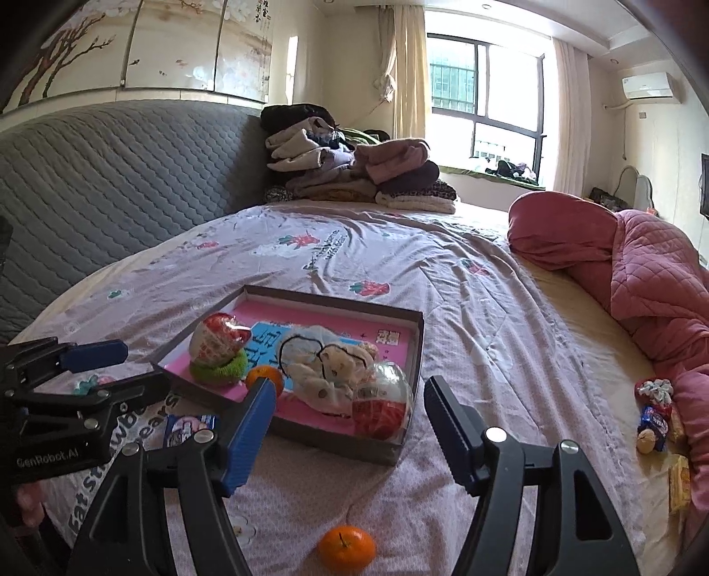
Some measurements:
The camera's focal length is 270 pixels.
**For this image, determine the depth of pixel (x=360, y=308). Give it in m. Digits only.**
0.409

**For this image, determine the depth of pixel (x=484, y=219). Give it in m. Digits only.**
1.100

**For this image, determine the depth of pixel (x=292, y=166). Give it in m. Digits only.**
1.222

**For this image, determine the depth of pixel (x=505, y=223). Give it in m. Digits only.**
1.102

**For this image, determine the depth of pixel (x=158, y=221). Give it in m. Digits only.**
0.758

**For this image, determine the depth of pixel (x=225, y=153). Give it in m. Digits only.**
1.025

